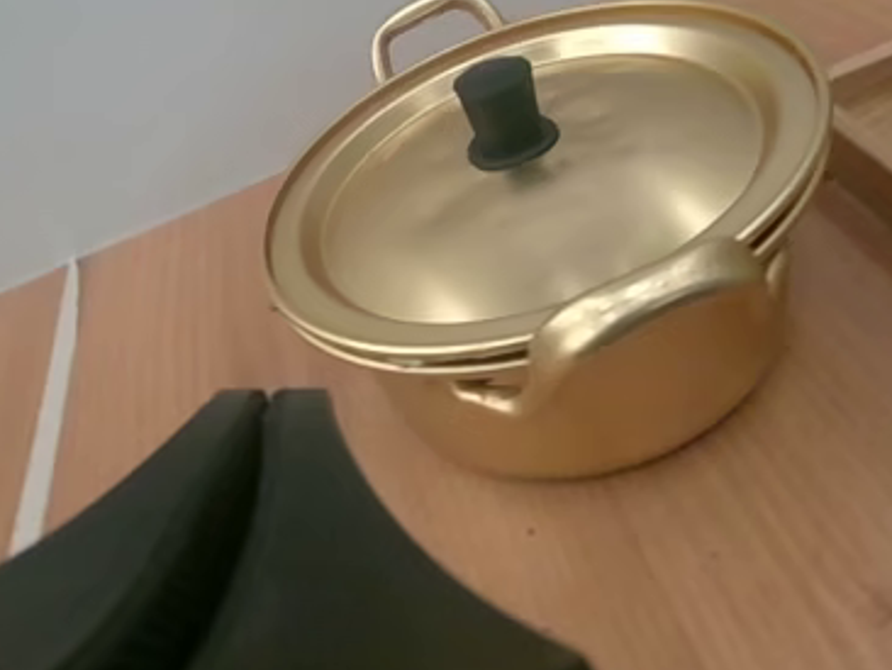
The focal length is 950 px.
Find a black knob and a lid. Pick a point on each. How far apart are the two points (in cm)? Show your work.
Black knob: pixel (498, 113), depth ≈ 26.7 cm
Lid: pixel (544, 166), depth ≈ 26.5 cm
Offset across the image ≈ 2.0 cm
Depth offset = 26.7 − 26.5 = 0.2 cm
Distance = √(offset across the image² + depth offset²) = √(2.0² + 0.2²) = 2.0 cm
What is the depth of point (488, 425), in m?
0.25
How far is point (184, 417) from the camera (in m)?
0.37
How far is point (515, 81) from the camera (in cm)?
26.5
